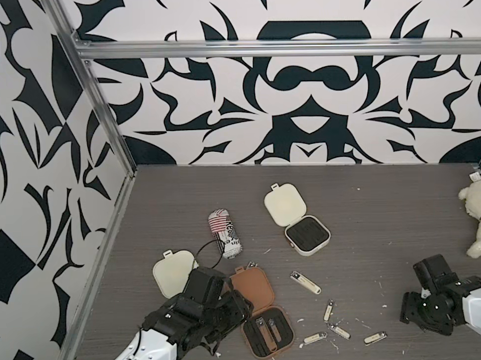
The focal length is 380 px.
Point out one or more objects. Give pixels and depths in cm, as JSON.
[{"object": "brown nail clipper", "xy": [260, 322], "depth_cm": 88.2}, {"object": "brown nail kit case", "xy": [268, 334], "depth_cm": 86.7}, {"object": "small cream clipper", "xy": [374, 337], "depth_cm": 87.1}, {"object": "crushed flag print can", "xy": [219, 222], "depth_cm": 105.0}, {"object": "silver cream nail clipper", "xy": [305, 282], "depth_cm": 96.4}, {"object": "small cream clipper", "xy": [317, 337], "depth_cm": 87.8}]
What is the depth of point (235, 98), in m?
1.078
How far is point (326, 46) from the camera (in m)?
0.937
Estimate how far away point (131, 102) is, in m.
1.083
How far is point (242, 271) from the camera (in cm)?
93.6
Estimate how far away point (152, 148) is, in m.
1.207
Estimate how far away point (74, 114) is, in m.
0.967
